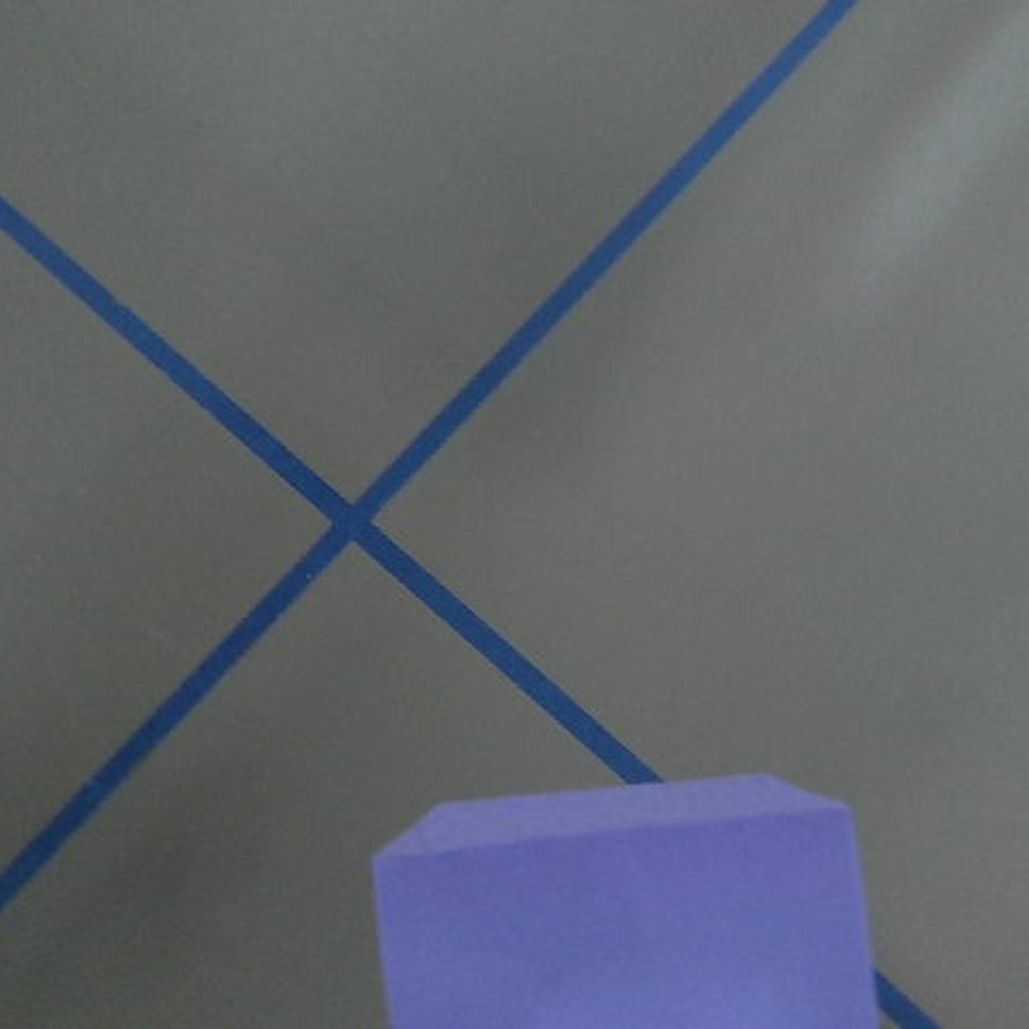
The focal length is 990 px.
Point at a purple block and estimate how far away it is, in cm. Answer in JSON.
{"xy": [672, 905], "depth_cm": 12.2}
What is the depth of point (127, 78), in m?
0.413
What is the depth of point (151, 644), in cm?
38.1
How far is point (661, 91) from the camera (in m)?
0.418
